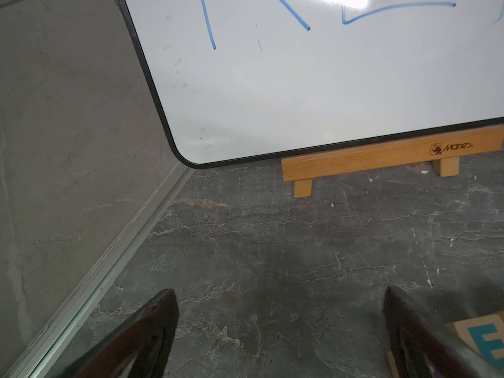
The off-center distance of the wooden stand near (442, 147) from the gripper centerline is 14 centimetres right.
Looking through the wrist camera, the vertical separation between the gripper's forward line and the wooden stand is 3 centimetres up.
Only counting the approach direction, the wooden stand is forward of the fingertip plane by 11 centimetres.
